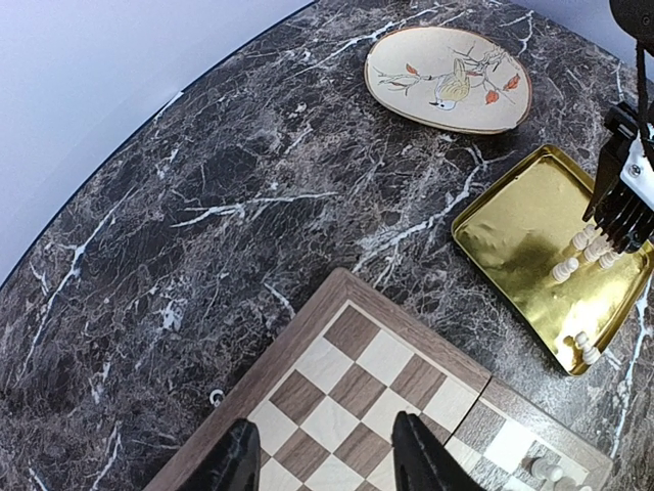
| wrist image vertical delta from the gripper axis to the bird-painted plate at [448, 79] | 4.7 inches up |
| wrist image vertical delta from the gripper axis to the pawn at [544, 470] | 4.8 inches down |
| sideways alignment to the pawn at [544, 470] | 6.0 inches to the right |
| remaining stroke from the gripper tips to the gold tray at [516, 230] | 8.0 inches |
| the gold tray at [516, 230] L/R of the gripper | Right |
| tool tip to the pawn at [544, 470] along axis | 1.3 inches |
